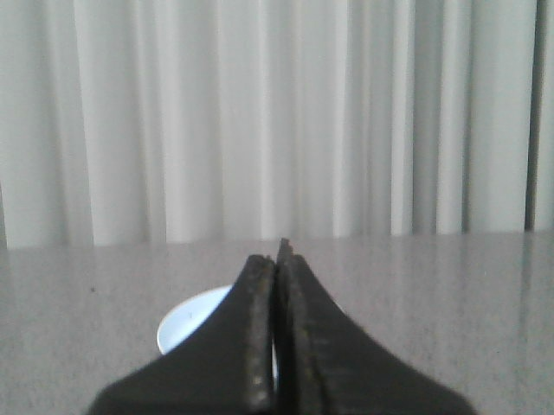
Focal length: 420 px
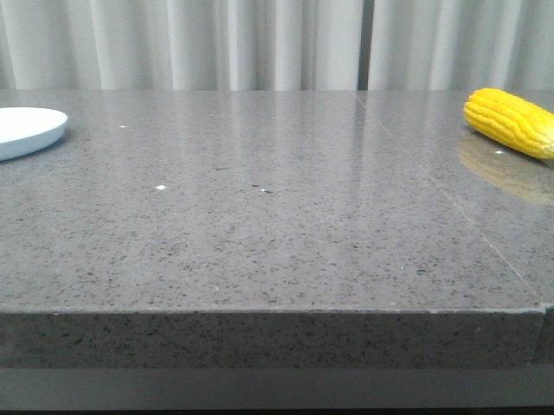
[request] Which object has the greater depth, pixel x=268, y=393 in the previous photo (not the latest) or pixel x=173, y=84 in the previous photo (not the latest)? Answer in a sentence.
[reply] Pixel x=173, y=84 in the previous photo (not the latest) sits farther back.
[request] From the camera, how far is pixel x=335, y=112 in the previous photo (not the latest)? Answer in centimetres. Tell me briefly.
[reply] About 74.7 cm.
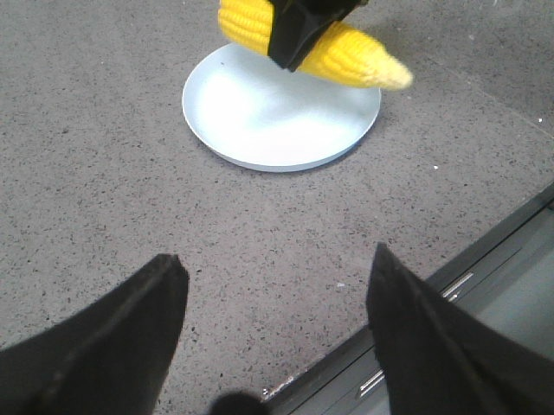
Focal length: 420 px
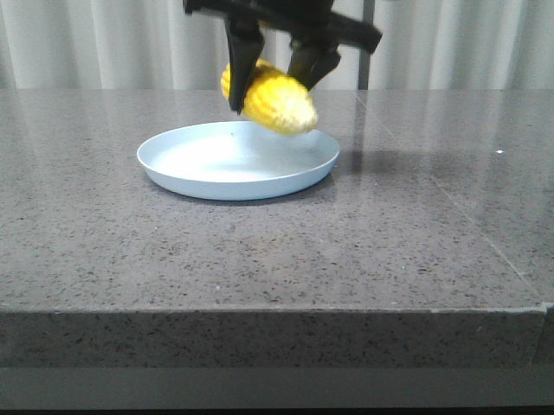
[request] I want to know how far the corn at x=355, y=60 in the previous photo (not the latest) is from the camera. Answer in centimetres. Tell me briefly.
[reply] Depth: 32.1 cm.
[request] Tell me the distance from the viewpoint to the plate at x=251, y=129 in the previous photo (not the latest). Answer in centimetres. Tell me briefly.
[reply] 38.7 cm from the camera.
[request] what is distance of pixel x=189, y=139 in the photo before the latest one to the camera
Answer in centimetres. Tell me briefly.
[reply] Depth: 38.7 cm.
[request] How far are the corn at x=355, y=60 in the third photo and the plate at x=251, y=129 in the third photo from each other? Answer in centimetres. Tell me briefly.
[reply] Somewhere around 11.5 cm.
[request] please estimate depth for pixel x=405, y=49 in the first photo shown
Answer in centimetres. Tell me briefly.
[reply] Close to 72.8 cm.
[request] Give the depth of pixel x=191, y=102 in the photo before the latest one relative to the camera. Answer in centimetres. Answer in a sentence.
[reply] The depth is 39.9 cm.
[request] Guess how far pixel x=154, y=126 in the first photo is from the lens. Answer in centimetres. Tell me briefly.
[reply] Roughly 75.3 cm from the viewpoint.
